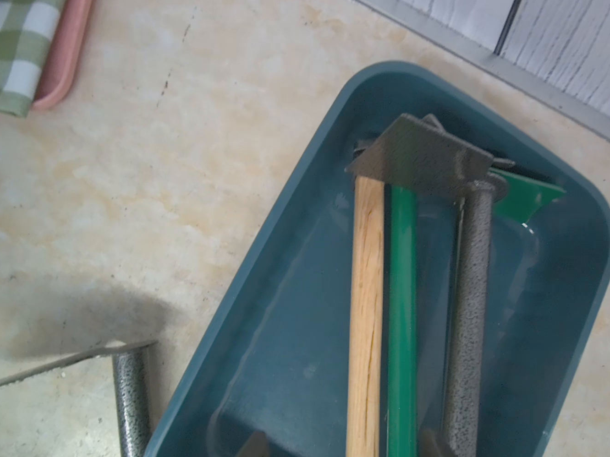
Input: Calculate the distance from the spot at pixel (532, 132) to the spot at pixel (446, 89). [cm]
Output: roughly 15.1 cm
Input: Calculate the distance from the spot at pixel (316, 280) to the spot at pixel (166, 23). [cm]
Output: roughly 25.4 cm
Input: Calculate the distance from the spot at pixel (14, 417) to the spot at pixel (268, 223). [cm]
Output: roughly 25.4 cm
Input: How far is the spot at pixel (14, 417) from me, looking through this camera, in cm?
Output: roughly 26.6 cm
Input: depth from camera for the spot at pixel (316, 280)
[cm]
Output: roughly 27.5 cm
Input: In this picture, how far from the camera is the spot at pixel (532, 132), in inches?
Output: roughly 11.9 in
